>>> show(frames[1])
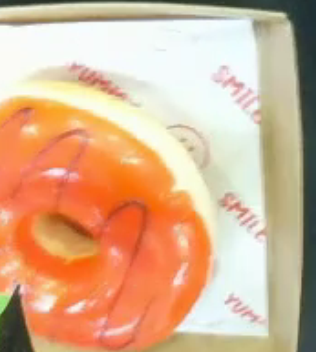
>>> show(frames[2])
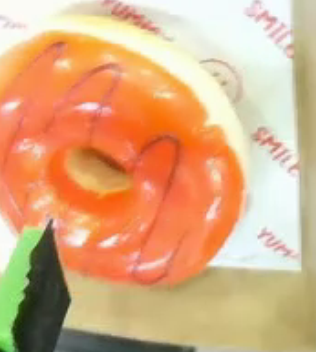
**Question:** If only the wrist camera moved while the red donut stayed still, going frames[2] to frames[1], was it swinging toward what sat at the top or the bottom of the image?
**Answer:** the top

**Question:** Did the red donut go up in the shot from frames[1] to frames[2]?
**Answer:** yes

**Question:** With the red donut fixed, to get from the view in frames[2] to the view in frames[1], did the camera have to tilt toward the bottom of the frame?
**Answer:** no

